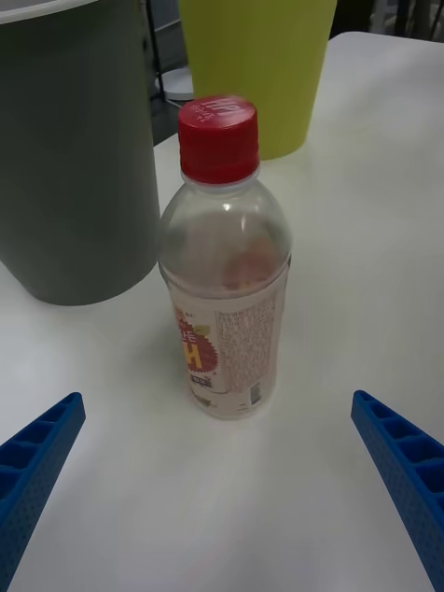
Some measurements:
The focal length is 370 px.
Could you estimate how far the bottle is from the camera? Round it.

Roughly 6 in

Are the camera and the gray bin located at [74, 148] separated by more than 4 in? Answer yes or no.

Yes

quick check: the point at [162, 531] or the point at [313, 310] closer to cam?

The point at [162, 531]

What's the distance from my viewpoint to the point at [215, 462]? Round it.

Roughly 10 in

